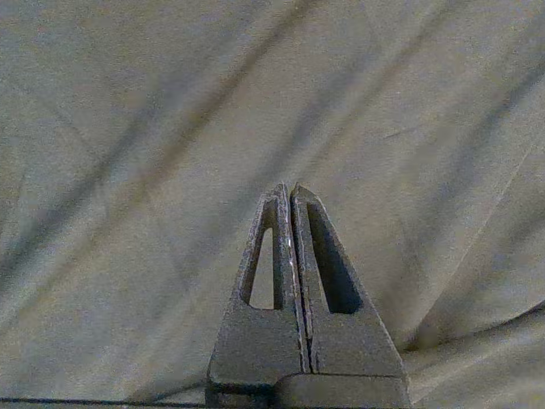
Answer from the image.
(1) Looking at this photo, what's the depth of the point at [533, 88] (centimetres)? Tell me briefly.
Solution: 20.6 centimetres.
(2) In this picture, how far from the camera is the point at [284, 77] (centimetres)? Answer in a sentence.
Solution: It's about 17.2 centimetres away.
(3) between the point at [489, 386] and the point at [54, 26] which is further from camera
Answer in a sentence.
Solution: The point at [489, 386] is deeper.
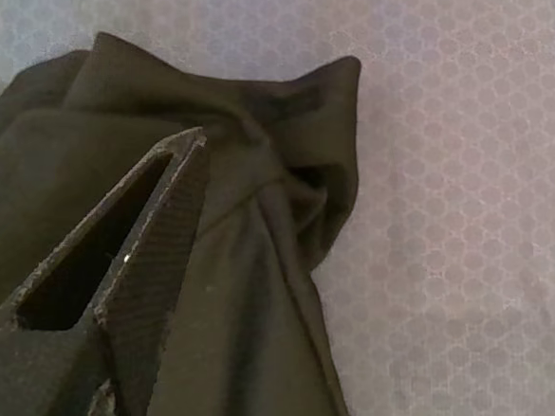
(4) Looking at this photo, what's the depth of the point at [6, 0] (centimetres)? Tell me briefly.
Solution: 23.2 centimetres.
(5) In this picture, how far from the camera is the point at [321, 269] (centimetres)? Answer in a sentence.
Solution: It's about 21.1 centimetres away.
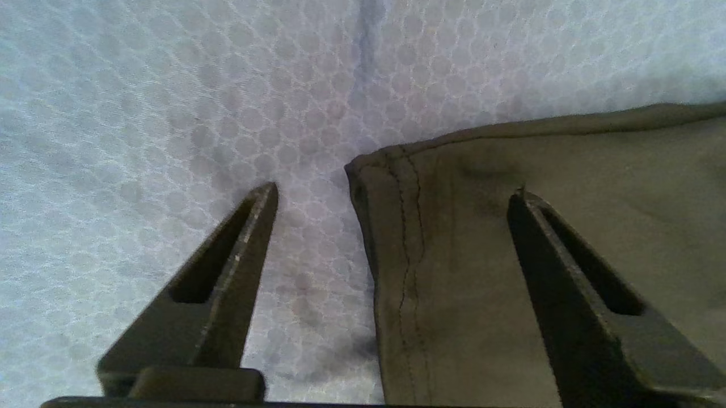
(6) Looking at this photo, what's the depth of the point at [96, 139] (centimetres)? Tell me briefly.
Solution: 11.9 centimetres.
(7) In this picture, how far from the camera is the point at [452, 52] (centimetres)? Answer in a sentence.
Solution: It's about 13.7 centimetres away.
